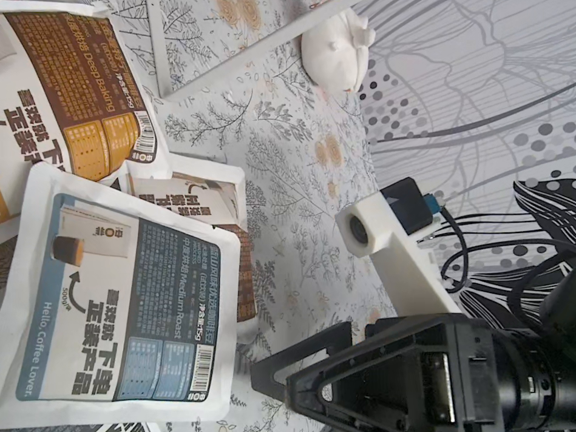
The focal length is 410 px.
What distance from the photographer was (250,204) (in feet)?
1.099

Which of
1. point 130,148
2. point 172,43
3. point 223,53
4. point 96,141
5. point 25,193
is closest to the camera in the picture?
point 25,193

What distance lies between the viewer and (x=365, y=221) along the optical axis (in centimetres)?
25.8

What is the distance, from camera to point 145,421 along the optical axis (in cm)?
18.1

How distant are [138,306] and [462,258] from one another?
23.25 inches

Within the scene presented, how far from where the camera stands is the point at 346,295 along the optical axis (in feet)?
1.507

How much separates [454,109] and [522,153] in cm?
10.5

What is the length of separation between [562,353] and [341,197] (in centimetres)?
28.5

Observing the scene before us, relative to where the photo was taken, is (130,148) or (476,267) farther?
(476,267)

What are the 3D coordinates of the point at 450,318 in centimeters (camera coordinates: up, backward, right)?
(-4.6, -20.8, 7.4)

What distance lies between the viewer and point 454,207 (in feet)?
2.195

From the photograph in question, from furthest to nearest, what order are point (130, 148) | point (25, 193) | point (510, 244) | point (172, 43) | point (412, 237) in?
point (510, 244), point (172, 43), point (412, 237), point (130, 148), point (25, 193)

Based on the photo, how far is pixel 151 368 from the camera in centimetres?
18.3

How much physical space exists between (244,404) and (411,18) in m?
0.597

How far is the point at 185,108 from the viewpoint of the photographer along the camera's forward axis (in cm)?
28.7

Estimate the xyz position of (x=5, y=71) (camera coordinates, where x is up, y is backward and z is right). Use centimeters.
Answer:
(5.6, -15.5, -11.6)

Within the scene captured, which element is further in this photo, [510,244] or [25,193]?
[510,244]

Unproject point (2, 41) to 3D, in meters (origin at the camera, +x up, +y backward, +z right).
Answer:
(0.069, -0.157, -0.120)

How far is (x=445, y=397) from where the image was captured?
19.9 centimetres

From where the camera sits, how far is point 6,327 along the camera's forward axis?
0.138 meters

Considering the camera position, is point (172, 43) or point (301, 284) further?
point (301, 284)

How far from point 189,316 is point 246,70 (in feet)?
0.787

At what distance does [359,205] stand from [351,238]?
2.5cm
